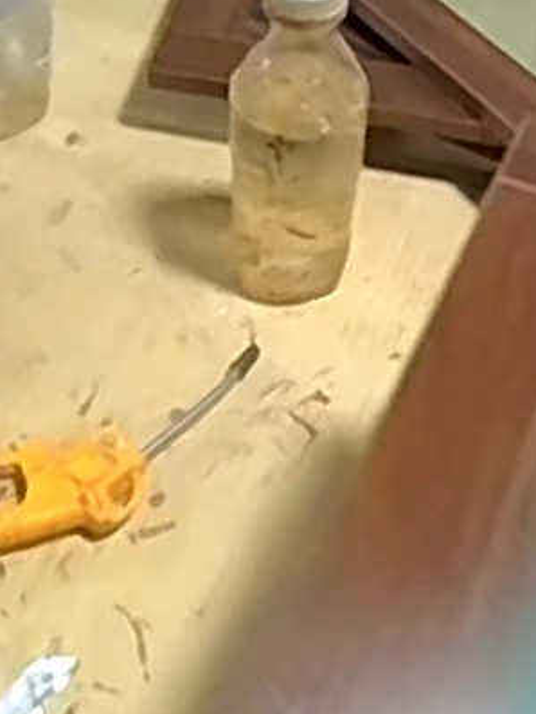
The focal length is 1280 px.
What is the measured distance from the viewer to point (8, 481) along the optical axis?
2.127 ft

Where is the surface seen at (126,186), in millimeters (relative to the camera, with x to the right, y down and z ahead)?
(-89, -108, 801)

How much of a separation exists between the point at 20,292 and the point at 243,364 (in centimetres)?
14.1

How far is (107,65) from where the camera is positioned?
88.7cm

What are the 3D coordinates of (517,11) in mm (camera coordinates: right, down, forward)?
(210, -290, 1064)

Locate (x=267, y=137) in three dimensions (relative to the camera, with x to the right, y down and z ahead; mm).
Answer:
(0, -113, 652)

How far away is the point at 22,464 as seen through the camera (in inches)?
25.25

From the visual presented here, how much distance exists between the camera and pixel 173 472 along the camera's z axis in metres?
0.666

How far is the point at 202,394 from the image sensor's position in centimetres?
69.5

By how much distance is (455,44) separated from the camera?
78.9 cm

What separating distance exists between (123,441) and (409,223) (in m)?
0.235

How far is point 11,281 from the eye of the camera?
0.739 m

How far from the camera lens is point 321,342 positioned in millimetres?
716

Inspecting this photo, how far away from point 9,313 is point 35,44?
189 mm

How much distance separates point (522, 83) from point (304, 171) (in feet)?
0.589

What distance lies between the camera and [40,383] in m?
0.694

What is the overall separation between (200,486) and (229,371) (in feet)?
0.228

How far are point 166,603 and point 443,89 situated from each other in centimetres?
36.1
